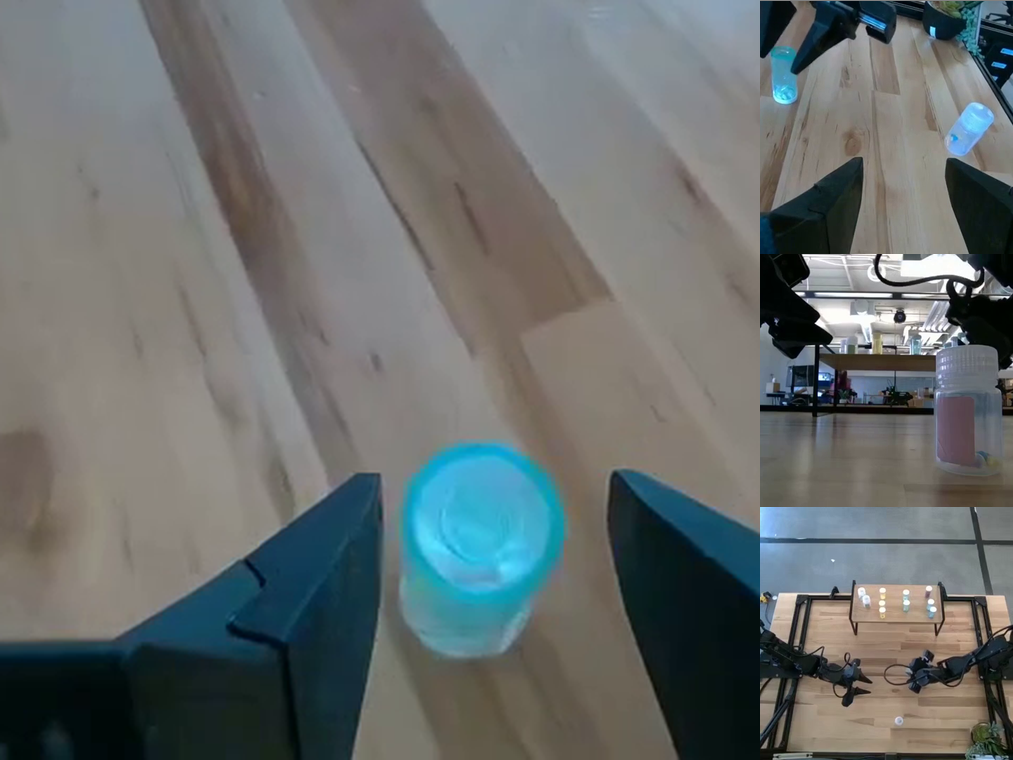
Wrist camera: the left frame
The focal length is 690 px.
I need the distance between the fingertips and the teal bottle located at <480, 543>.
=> Approximately 0.7 inches.
